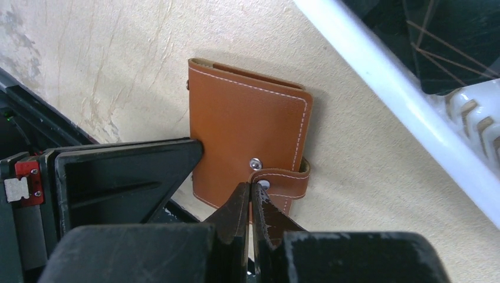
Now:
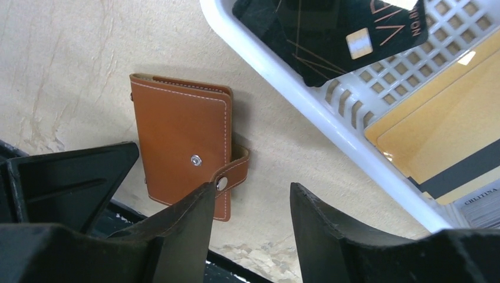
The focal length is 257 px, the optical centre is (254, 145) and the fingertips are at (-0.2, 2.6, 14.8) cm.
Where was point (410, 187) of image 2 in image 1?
out of view
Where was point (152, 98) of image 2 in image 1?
[213, 89]
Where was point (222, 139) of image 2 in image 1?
[294, 144]
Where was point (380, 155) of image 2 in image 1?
out of view
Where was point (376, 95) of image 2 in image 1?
out of view
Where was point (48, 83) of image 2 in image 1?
[107, 65]
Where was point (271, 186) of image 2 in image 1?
[335, 207]
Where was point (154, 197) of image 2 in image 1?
[198, 196]
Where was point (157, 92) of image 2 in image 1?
[221, 82]
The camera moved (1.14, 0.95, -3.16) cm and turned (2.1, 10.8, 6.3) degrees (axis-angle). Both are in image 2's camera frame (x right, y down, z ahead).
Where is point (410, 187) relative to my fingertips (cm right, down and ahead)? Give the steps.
Match in image 1: out of view, so can't triangulate
Depth by eye ≈ 13.0 cm
Right of the camera = (x - centre x) × depth / focal length = (410 - 254) × 13.0 / 257 = 7.9 cm
Down from the camera = (y - centre y) × depth / focal length = (187 - 145) × 13.0 / 257 = 2.1 cm
Offset = (right, down, depth) - fingertips = (7.9, 2.1, 13.0) - (-0.2, 2.6, 14.8) = (8.1, -0.5, -1.8) cm
Between the fingers? no
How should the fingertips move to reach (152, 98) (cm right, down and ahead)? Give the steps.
Match in image 1: (213, 89)
Lens distortion: small
Without the rotation = (213, 89) rotated by (-2.1, -10.8, -6.3) degrees = (156, 104)
Disparity in y = 104 - 98 = 6 px, too small to triangulate
Depth by eye ≈ 17.0 cm
Right of the camera = (x - centre x) × depth / focal length = (152 - 254) × 17.0 / 257 = -6.7 cm
Down from the camera = (y - centre y) × depth / focal length = (98 - 145) × 17.0 / 257 = -3.1 cm
Offset = (right, down, depth) - fingertips = (-6.7, -3.1, 17.0) - (-0.2, 2.6, 14.8) = (-6.5, -5.7, 2.2) cm
Between the fingers? no
